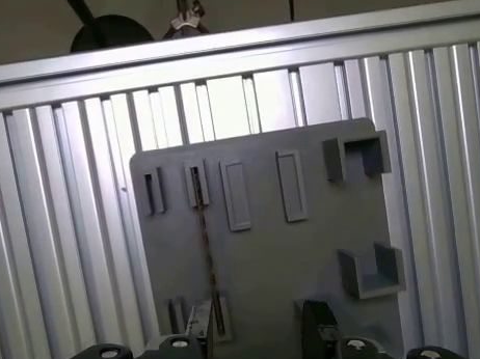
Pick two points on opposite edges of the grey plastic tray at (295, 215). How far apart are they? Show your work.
True size: about 20.3 cm
Edge pixels: (150, 278), (387, 241)
Size in the image = sqrt((387 - 150)^2 + (278 - 241)^2) = 240 px
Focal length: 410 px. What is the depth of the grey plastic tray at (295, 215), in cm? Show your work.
Distance from the camera = focal length * true size / size in the image = 410 * 20.3 / 240 = 34.7 cm
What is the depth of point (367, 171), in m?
0.341
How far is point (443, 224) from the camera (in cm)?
35.9
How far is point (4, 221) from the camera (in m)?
0.337
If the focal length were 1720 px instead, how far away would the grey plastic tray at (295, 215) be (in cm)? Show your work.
Distance from the camera = focal length * true size / size in the image = 1720 * 20.3 / 240 = 145.5 cm
